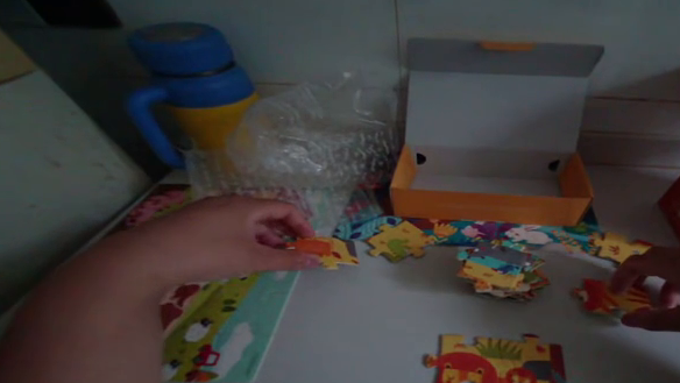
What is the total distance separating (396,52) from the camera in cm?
45.6

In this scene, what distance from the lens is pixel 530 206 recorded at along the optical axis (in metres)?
0.36

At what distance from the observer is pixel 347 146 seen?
42.3 centimetres

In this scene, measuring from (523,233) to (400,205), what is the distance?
149 mm

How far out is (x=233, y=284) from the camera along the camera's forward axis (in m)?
0.39

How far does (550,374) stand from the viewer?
232 millimetres

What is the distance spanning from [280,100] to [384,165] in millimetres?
147

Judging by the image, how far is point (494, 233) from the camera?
0.38 meters

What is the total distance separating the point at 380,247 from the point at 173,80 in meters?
0.33

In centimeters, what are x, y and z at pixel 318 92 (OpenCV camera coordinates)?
(-1.6, -13.3, 42.1)

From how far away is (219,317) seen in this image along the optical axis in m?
0.35

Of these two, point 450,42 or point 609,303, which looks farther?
point 450,42

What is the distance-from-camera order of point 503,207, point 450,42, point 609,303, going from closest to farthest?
point 609,303, point 503,207, point 450,42

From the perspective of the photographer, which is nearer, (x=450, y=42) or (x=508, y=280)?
(x=508, y=280)

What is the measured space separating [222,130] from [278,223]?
20.2 cm

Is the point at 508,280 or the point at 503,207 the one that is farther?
the point at 503,207

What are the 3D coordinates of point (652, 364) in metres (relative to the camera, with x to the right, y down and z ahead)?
(0.248, 0.182, 0.214)

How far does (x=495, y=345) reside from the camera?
0.866 ft

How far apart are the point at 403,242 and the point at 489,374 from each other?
0.633 ft

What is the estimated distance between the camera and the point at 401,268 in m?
0.36

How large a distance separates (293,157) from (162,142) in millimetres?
176

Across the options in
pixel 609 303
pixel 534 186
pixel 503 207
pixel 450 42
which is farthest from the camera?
pixel 534 186

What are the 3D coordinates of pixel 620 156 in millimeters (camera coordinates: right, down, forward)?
(401, -75, 453)
